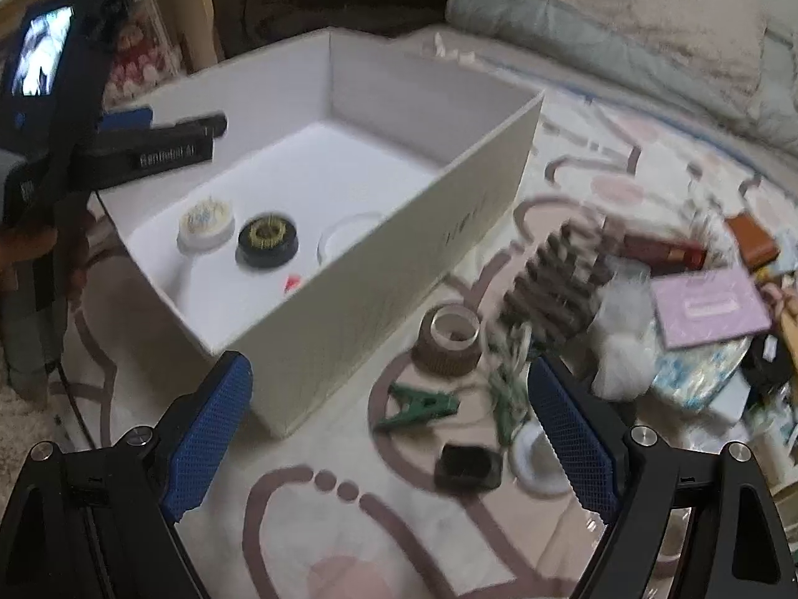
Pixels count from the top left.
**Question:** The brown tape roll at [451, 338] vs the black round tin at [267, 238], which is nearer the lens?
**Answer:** the brown tape roll

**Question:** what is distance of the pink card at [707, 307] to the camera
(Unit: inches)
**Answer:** 8 inches

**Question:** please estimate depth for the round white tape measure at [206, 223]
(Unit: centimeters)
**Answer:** 31 centimeters

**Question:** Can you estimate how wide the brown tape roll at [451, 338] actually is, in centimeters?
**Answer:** 4 centimeters

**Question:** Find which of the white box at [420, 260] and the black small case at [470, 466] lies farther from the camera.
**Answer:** the white box

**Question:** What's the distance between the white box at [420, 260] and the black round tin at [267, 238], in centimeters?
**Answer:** 13 centimeters

